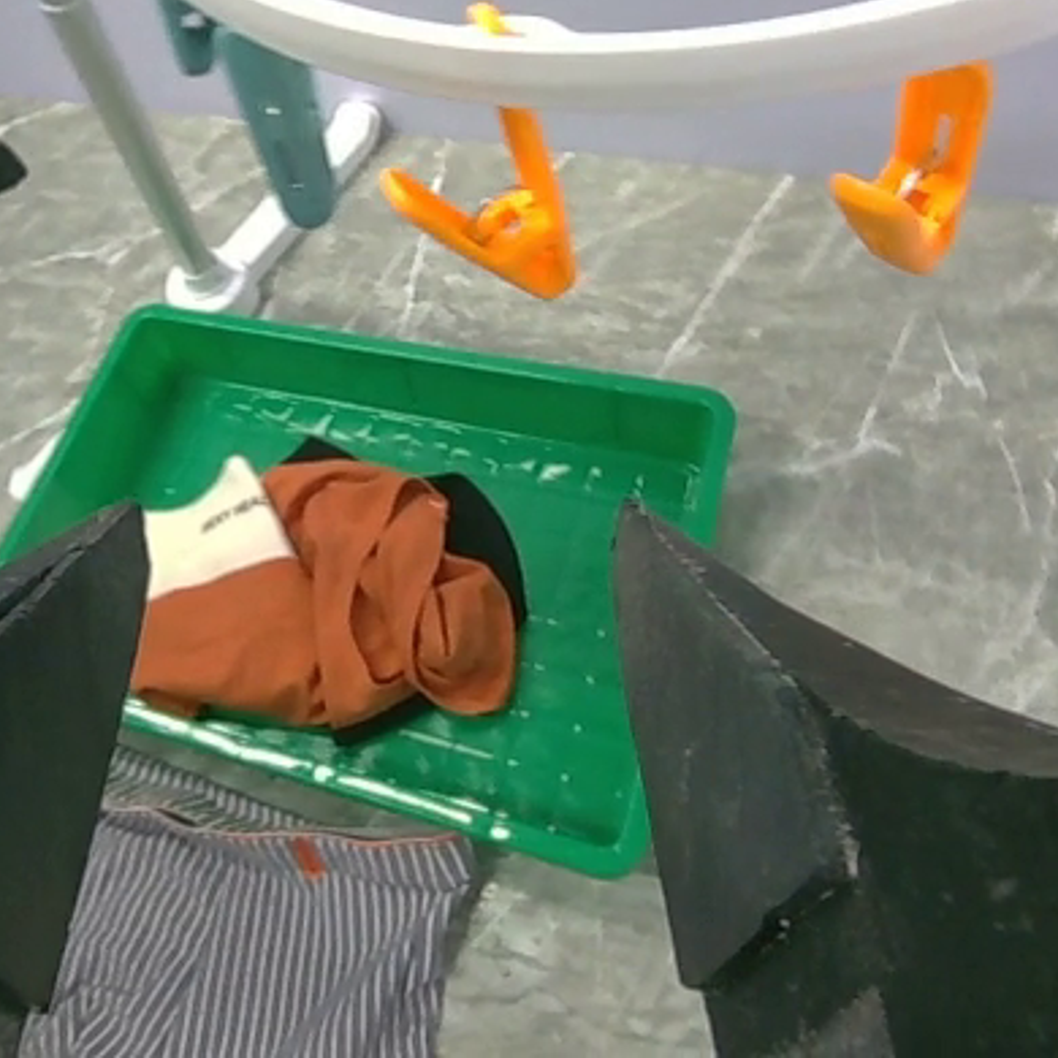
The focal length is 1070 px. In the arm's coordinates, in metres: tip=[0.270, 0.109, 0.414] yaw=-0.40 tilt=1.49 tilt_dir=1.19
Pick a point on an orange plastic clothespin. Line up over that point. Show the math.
Orange plastic clothespin: pixel (519, 237)
Where the gripper would land: (602, 955)
Error right in the image ≈ 0.020 m, after correcting for the viewing angle (in raw pixels, the point is left of the landing spot)
Error up in the image ≈ 0.087 m
Image right, in the arm's axes = (cos(yaw), sin(yaw)) = (cos(-0.40), sin(-0.40)) = (0.921, -0.389)
Image up, in the arm's axes = (-sin(yaw), cos(yaw)) = (0.389, 0.921)
Move = error right × image right + error up × image up = 0.020 × (0.921, -0.389) + 0.087 × (0.389, 0.921) = (0.052, 0.072) m
Target = tip + move = (0.270, 0.109) + (0.052, 0.072) = (0.322, 0.181) m
Distance to move = √(0.052² + 0.072²) = 0.089 m
Lined up already (within 0.02 m)? 0.089 ≥ 0.02, so no
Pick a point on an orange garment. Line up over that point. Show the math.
Orange garment: pixel (326, 636)
Where the gripper would land: (602, 955)
Error right in the image ≈ -0.121 m
Error up in the image ≈ 0.143 m
Image right, in the arm's axes = (cos(yaw), sin(yaw)) = (cos(-0.40), sin(-0.40)) = (0.921, -0.389)
Image up, in the arm's axes = (-sin(yaw), cos(yaw)) = (0.389, 0.921)
Move = error right × image right + error up × image up = -0.121 × (0.921, -0.389) + 0.143 × (0.389, 0.921) = (-0.056, 0.179) m
Target = tip + move = (0.270, 0.109) + (-0.056, 0.179) = (0.214, 0.288) m
Distance to move = √((-0.056)² + 0.179²) = 0.188 m
Lined up already (within 0.02 m)? 0.188 ≥ 0.02, so no
